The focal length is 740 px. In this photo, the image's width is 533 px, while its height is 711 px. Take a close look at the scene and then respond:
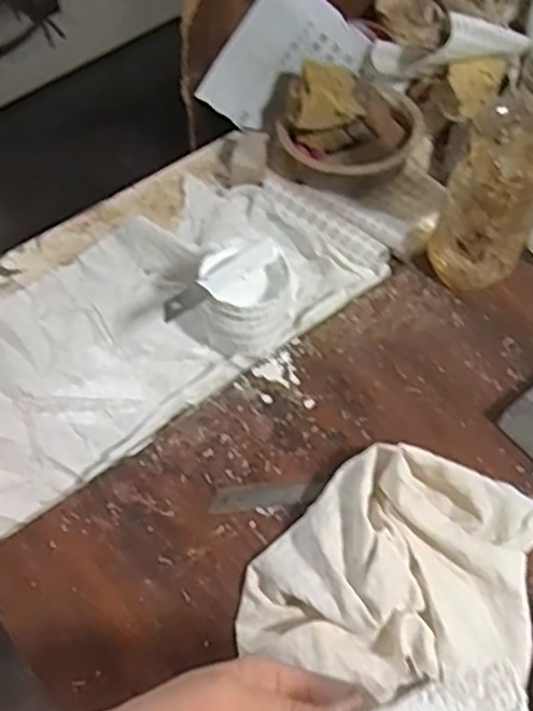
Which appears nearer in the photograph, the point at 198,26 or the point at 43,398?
the point at 43,398

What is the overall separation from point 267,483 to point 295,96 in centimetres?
34.6

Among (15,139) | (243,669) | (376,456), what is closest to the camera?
(243,669)

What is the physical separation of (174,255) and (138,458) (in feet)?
0.625

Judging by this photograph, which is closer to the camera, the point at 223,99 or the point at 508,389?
the point at 508,389

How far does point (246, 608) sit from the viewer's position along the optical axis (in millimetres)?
462

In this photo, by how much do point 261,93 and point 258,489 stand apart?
0.395 metres

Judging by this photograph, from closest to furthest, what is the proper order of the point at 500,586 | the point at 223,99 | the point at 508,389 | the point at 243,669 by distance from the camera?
the point at 243,669 → the point at 500,586 → the point at 508,389 → the point at 223,99

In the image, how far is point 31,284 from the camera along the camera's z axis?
24.66 inches

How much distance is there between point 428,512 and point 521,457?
0.126 m

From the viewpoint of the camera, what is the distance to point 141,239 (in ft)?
2.049

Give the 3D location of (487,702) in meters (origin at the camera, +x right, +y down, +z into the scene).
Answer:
(0.077, 0.122, 0.255)

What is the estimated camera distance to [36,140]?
1.910 metres

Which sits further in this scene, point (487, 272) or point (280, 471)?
point (487, 272)

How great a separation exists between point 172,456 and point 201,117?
353mm

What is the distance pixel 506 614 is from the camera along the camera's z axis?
1.366 ft

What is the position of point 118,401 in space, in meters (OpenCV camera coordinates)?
(-0.113, 0.035, 0.563)

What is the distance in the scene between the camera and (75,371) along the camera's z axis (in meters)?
0.571

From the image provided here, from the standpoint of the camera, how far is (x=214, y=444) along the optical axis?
1.732 ft

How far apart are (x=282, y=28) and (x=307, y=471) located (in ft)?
1.357

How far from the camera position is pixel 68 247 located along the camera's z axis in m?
0.648

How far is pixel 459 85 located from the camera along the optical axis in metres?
0.678

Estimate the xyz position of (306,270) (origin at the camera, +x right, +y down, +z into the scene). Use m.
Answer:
(0.034, -0.073, 0.636)
